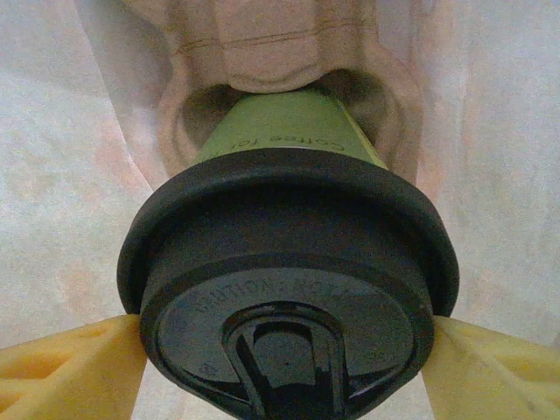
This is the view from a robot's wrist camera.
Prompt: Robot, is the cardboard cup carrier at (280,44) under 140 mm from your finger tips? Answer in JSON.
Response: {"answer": true}

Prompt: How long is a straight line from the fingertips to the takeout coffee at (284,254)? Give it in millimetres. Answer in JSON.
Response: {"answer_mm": 37}

